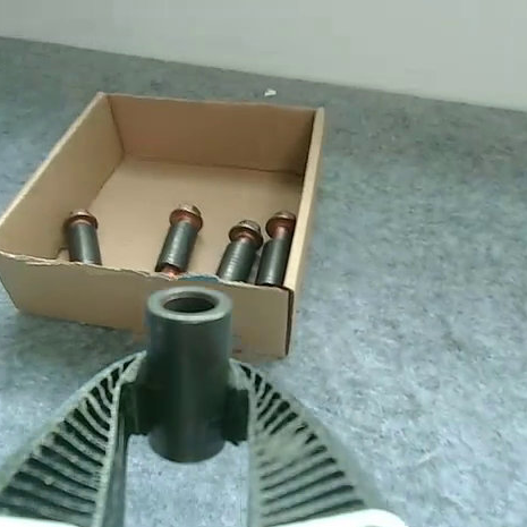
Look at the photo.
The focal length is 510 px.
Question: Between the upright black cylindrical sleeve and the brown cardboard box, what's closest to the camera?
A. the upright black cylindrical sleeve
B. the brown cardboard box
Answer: A. the upright black cylindrical sleeve

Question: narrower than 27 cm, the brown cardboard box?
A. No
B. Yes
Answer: B. Yes

